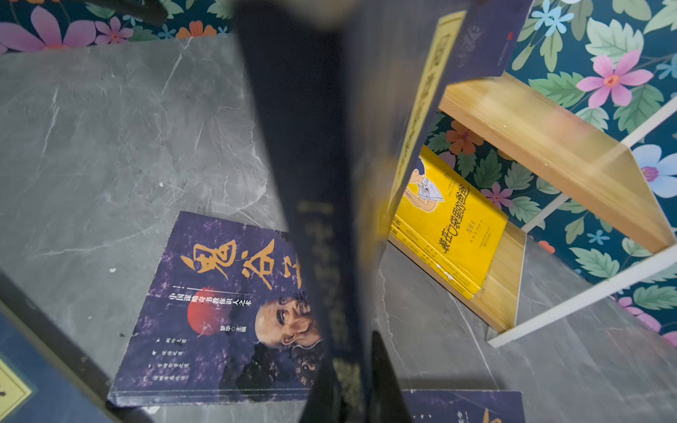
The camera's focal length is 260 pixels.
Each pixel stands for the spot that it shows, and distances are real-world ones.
Q: What's the distance between the spot at pixel 186,338 and the spot at pixel 605,404? Reply in plain English.
A: They're about 19.5 inches apart.
Q: How far back from the lens is the spot at pixel 605,404? Reply in plain English.
A: Approximately 13.0 inches.
Q: how far is it the spot at pixel 277,396 to the spot at pixel 181,42
Reply in plain English.
A: Close to 23.6 inches.
Q: Can you estimate how far the spot at pixel 633,78 is from the spot at pixel 99,254? Reply in plain English.
A: Best guess: 26.9 inches.
Q: How far back from the lens is the spot at pixel 277,396? Reply in plain English.
A: I'd say 9.2 inches.
Q: distance from camera to the spot at pixel 349,384? Reply in plain English.
A: Depth: 2.7 inches.
